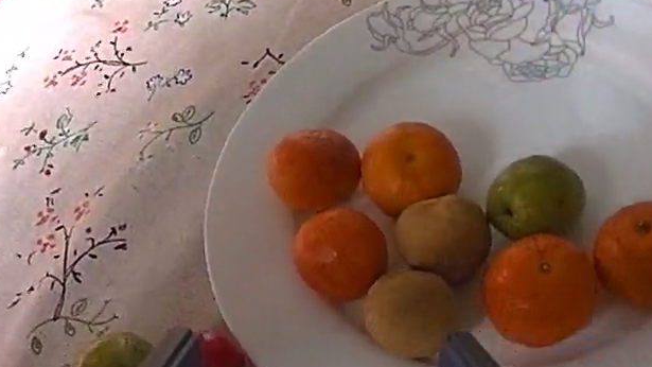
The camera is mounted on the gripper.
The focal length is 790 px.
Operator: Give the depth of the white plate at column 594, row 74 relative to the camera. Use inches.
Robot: 11.2 inches.
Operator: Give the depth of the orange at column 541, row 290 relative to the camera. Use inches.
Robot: 8.2 inches.
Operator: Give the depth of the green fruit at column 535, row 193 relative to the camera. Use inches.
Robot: 9.0 inches.
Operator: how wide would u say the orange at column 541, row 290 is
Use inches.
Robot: 1.3 inches.
